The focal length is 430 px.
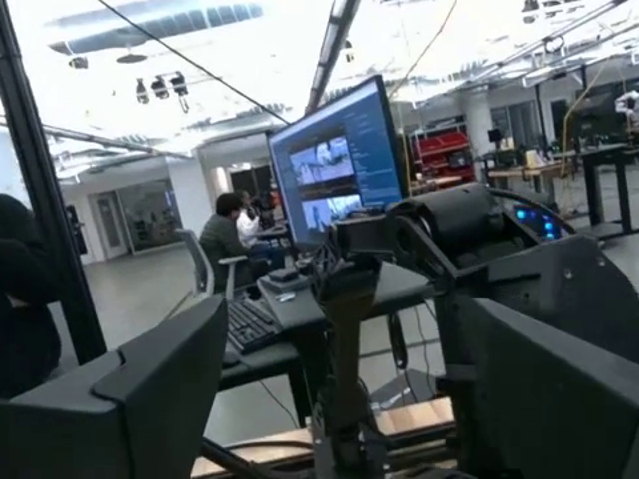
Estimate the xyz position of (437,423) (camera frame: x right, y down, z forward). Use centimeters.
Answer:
(21.4, 33.6, 78.9)

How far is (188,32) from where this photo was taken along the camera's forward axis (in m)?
3.68

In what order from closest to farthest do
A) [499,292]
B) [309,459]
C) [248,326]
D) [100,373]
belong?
1. [100,373]
2. [499,292]
3. [309,459]
4. [248,326]

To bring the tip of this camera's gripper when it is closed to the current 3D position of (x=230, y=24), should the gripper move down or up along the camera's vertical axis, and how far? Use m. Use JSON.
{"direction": "up", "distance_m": 1.898}

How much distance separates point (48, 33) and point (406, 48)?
3336mm

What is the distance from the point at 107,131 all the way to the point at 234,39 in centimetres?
167.4

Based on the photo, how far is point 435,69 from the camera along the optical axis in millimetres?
4803

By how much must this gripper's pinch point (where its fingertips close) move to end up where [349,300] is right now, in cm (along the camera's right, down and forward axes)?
(3.0, 5.7, 43.7)

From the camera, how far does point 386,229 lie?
0.36 metres

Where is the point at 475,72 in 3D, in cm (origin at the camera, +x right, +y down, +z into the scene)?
(175.1, -187.2, 488.3)

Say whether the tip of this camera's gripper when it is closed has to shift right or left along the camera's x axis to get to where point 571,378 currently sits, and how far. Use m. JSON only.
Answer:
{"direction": "right", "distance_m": 0.034}

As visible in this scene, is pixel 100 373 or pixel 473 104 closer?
pixel 100 373

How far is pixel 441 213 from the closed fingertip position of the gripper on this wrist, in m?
0.21

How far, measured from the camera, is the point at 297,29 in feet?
12.83

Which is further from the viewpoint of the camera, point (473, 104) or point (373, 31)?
point (473, 104)

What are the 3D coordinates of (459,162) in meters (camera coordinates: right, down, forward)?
(1.641, -0.895, 5.106)

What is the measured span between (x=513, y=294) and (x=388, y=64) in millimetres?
4798

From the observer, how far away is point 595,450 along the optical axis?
67mm

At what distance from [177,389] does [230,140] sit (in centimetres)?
506.2

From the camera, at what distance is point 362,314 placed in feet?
1.89

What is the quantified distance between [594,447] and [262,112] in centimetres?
497.1

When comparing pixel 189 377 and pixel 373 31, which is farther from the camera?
pixel 373 31

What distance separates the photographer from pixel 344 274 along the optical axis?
1.739ft

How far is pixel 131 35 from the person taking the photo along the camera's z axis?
355.3cm

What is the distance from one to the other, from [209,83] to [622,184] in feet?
14.40

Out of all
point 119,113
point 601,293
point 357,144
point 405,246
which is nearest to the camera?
point 601,293

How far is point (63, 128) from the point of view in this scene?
4.02 meters
